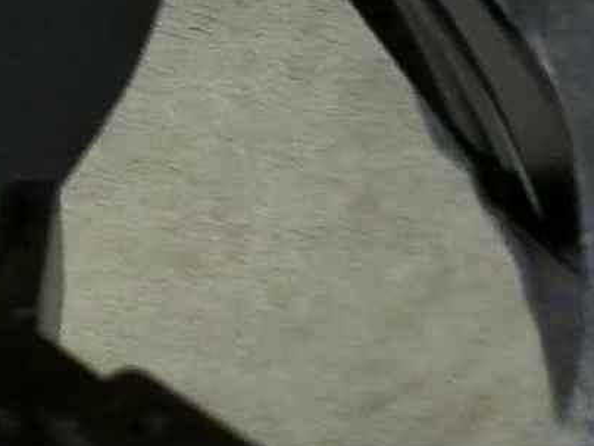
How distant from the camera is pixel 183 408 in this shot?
9.6cm

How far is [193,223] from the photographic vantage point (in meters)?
1.423

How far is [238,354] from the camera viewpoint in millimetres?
1603

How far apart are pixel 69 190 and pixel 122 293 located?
19.8 centimetres

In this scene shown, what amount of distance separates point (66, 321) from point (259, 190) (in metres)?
0.347

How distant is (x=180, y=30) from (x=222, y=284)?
1.368 feet

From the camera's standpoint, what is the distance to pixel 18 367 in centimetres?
10.7

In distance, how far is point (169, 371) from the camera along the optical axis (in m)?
1.609

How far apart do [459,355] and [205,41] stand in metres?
0.671

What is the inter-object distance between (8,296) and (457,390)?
162.8cm

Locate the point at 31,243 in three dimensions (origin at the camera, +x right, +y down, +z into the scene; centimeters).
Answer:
(-3.4, 0.3, 13.4)

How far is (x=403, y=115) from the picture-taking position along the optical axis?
1347 mm

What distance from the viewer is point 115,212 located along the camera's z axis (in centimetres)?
139.3

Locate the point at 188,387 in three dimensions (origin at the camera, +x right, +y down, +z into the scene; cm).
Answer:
(-16.5, 24.6, 163.9)

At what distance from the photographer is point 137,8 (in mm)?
667

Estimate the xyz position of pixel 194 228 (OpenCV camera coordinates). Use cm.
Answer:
(-13.7, 0.8, 143.1)

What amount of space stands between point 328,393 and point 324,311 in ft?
0.593

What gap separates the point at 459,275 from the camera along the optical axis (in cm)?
154.7
